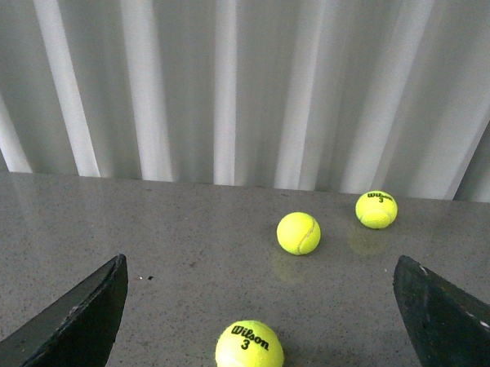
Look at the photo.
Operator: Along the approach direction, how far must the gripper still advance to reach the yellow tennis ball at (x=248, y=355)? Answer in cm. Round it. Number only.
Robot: 11
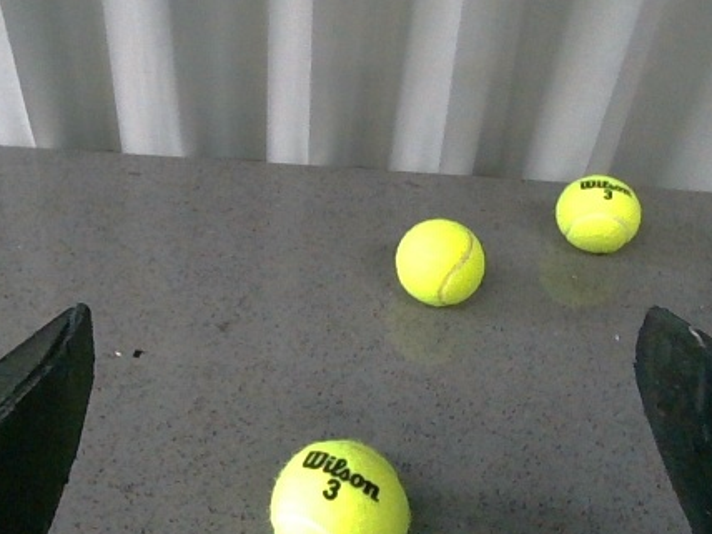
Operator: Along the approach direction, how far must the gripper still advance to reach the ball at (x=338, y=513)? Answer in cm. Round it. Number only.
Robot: 11
